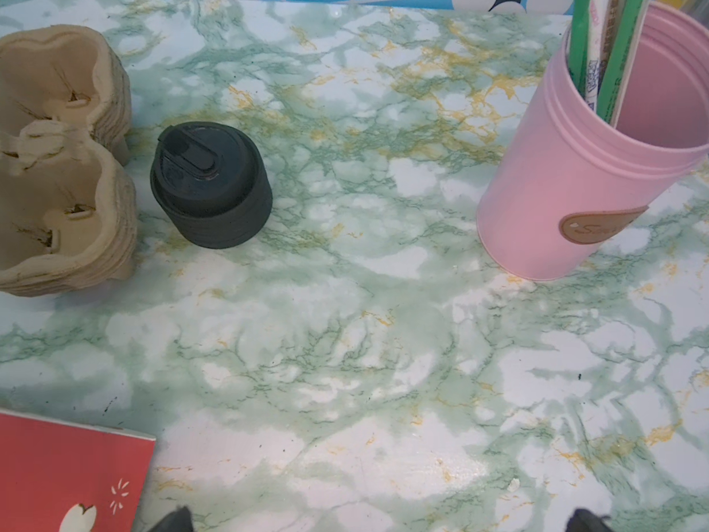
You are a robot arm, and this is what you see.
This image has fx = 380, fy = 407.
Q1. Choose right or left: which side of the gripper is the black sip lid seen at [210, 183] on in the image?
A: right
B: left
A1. B

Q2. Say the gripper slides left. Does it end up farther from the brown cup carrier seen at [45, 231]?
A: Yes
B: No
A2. B

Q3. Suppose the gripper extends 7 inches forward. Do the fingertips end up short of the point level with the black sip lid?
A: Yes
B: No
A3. A

